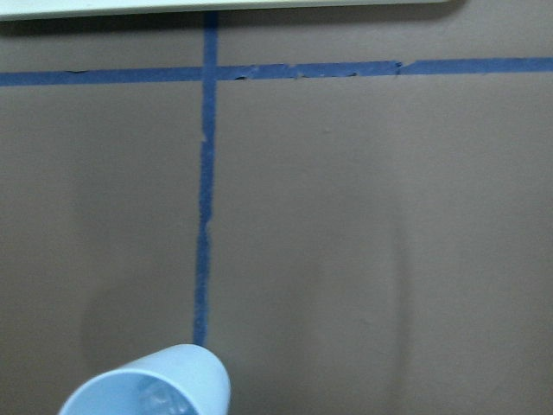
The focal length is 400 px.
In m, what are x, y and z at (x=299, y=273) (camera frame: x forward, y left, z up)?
(0.261, -0.014, -0.044)

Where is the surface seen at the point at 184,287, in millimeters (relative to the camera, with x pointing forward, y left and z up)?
(266, 62, -54)

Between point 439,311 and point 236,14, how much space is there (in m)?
0.240

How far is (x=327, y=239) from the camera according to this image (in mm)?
261

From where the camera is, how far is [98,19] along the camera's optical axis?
0.931 ft

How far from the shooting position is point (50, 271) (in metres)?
0.274

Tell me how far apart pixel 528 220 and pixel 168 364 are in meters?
0.232

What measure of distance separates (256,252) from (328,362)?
84mm

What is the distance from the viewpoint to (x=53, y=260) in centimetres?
27.4

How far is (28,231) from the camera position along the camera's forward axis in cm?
27.7

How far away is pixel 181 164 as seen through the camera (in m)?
0.272

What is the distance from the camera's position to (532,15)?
0.859 feet

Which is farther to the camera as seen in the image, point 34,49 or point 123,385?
point 34,49

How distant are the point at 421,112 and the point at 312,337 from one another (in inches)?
6.42

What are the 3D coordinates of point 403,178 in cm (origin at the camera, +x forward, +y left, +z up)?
(26.1, -8.2, 1.8)

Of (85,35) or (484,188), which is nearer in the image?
(484,188)

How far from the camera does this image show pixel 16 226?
278mm

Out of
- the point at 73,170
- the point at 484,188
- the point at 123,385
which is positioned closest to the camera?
the point at 123,385

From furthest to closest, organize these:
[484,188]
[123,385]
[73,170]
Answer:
1. [73,170]
2. [484,188]
3. [123,385]

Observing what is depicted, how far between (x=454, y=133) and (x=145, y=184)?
20.8 cm

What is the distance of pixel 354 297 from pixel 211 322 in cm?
9.5

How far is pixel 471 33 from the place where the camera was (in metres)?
0.264
